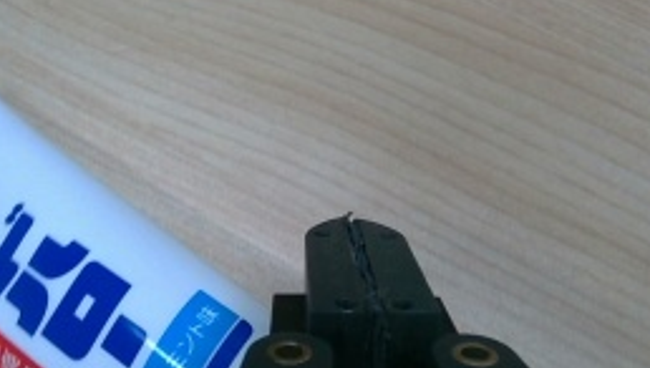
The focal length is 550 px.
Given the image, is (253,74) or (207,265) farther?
(253,74)

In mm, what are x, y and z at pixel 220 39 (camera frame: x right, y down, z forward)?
(-31, -43, 166)

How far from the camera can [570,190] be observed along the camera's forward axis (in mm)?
147

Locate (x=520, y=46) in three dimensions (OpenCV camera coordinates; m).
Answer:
(0.057, -0.040, 0.166)

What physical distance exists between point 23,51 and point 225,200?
7.9 centimetres

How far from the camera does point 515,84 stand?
160mm

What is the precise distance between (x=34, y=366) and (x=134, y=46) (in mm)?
94

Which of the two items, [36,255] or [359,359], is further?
[36,255]

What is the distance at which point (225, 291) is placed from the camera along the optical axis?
0.129 m

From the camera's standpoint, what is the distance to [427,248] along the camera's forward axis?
13.9 cm

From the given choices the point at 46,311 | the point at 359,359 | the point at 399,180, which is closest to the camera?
the point at 359,359

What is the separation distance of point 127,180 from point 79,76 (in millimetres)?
38

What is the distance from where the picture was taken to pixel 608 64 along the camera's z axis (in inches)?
6.45

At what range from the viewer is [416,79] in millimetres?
160

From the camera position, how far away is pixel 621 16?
0.171 m

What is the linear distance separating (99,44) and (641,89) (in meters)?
0.157

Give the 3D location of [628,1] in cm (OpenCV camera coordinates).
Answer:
(9.2, -5.5, 17.4)

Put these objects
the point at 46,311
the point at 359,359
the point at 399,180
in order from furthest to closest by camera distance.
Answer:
the point at 399,180 → the point at 46,311 → the point at 359,359

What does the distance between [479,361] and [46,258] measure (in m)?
0.101

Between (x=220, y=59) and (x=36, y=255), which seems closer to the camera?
(x=36, y=255)

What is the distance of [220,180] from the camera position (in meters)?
0.146

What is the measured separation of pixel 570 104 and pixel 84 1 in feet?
0.485

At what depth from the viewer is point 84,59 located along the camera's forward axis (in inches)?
6.37
